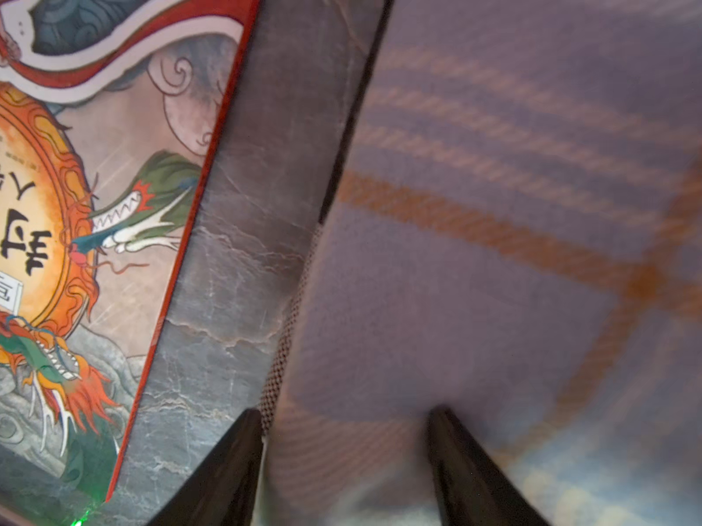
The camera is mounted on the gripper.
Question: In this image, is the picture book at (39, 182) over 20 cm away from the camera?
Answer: no

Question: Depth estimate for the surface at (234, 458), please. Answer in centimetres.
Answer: 7 cm

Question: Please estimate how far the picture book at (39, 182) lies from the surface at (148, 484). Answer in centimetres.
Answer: 12 cm

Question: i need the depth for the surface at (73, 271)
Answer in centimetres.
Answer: 11 cm

